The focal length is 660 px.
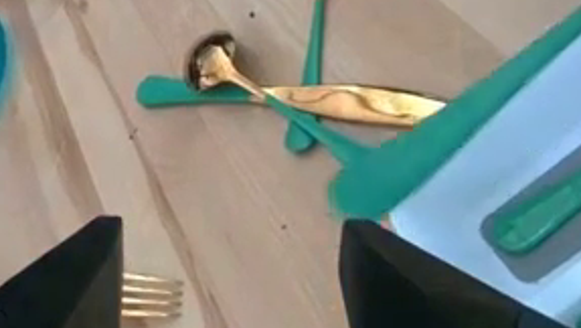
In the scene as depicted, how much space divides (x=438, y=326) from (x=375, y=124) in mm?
255

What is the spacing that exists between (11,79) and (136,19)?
0.159 m

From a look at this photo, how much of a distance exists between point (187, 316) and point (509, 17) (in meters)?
0.221

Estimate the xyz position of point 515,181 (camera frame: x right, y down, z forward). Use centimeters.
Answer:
(8.8, 0.6, 28.3)

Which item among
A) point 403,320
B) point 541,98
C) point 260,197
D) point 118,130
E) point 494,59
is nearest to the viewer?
point 403,320

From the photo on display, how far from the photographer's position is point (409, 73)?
334 millimetres

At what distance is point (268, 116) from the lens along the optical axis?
37.3cm

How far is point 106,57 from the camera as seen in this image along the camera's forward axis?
479mm

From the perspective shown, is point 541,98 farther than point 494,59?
No

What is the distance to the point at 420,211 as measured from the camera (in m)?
0.266

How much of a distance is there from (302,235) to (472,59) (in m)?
0.116

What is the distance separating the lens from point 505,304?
81 mm

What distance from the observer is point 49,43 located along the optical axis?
0.531 m

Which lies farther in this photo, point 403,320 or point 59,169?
point 59,169

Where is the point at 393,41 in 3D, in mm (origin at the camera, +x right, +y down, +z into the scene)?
(51, -63, 345)

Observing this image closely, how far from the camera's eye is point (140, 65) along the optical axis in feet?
1.485

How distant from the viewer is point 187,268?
1.216ft

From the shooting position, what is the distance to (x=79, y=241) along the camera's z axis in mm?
89

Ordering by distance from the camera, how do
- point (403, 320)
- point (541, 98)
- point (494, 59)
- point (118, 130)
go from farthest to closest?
point (118, 130)
point (494, 59)
point (541, 98)
point (403, 320)

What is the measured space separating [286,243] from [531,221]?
0.116 metres

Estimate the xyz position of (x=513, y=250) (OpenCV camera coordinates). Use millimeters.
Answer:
(85, 33, 279)

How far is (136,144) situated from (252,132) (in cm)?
9.6

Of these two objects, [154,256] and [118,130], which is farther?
[118,130]
